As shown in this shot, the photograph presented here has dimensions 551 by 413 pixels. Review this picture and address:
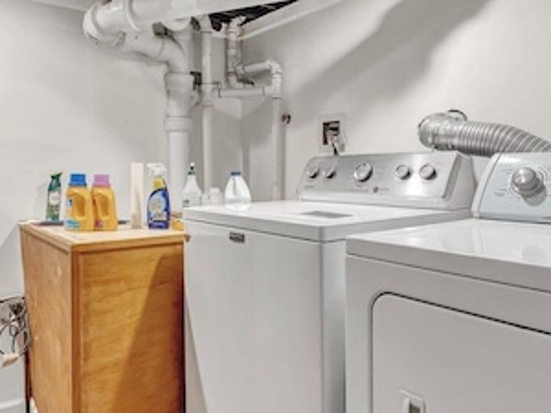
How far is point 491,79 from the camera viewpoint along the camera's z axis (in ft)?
5.77

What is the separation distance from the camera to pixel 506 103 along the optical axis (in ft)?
5.66

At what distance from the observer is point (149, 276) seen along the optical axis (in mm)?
1659

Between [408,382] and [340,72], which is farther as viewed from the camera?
[340,72]

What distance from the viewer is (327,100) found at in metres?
2.43

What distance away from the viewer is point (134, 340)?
1.65 m

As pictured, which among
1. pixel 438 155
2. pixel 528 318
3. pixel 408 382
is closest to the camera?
pixel 528 318

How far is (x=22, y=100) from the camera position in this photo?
2344mm

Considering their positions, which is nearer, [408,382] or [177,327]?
[408,382]

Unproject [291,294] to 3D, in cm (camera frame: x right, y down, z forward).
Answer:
(4, 22, 119)

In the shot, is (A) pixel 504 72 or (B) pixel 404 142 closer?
(A) pixel 504 72

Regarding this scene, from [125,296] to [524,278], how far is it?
4.16 feet

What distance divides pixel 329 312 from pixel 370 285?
164 millimetres

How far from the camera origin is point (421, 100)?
1994 millimetres

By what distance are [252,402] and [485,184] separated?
2.99ft

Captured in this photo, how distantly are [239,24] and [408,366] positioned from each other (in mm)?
2429

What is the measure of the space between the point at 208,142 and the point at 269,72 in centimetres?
59

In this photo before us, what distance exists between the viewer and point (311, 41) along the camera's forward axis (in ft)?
8.20

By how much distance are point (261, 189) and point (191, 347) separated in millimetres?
1420

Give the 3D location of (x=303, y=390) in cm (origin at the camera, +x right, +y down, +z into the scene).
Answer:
(7, 44, 118)

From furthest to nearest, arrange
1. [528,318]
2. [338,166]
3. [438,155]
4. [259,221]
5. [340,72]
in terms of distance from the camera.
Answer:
1. [340,72]
2. [338,166]
3. [438,155]
4. [259,221]
5. [528,318]

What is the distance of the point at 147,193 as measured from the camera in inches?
77.1

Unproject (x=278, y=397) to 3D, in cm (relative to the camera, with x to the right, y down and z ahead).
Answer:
(1, 49, 126)
